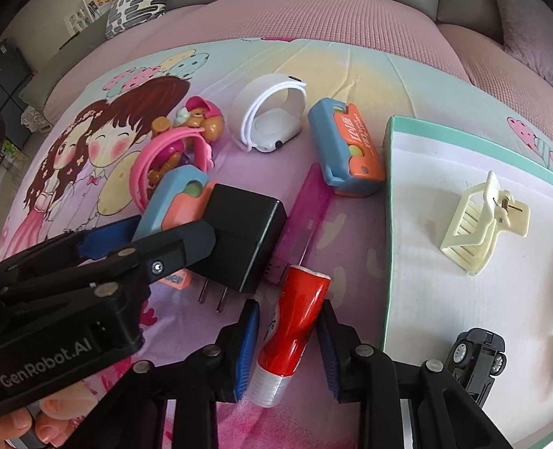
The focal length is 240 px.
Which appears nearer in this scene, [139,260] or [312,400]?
[139,260]

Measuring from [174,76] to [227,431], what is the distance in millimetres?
347

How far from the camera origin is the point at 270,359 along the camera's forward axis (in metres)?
0.095

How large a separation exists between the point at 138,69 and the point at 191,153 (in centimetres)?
29.4

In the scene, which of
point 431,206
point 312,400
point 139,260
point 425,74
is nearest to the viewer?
point 139,260

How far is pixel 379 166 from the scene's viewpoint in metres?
0.125

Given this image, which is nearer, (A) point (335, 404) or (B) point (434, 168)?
(A) point (335, 404)

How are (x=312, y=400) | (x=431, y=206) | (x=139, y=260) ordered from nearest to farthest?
(x=139, y=260) → (x=312, y=400) → (x=431, y=206)

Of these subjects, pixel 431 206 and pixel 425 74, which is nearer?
pixel 431 206

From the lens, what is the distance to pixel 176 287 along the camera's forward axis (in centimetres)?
12.5

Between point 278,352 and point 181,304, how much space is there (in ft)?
0.227

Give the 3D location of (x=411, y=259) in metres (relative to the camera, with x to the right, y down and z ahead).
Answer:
(0.076, 0.018, 0.116)

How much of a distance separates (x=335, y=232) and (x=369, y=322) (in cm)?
5.5

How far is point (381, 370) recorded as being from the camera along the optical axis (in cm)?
6.1

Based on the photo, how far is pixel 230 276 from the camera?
0.363 ft

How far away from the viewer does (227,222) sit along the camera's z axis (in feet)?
0.389

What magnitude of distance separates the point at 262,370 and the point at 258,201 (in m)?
0.083

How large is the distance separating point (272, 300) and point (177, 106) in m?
0.203

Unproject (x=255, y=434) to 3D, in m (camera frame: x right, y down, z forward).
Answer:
(-0.013, 0.115, 0.092)

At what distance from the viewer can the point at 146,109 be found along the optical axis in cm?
20.9

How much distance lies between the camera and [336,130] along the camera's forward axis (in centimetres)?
13.0

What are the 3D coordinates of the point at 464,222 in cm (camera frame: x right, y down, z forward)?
(11.7, -0.4, 11.3)

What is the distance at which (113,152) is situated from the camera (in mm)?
195
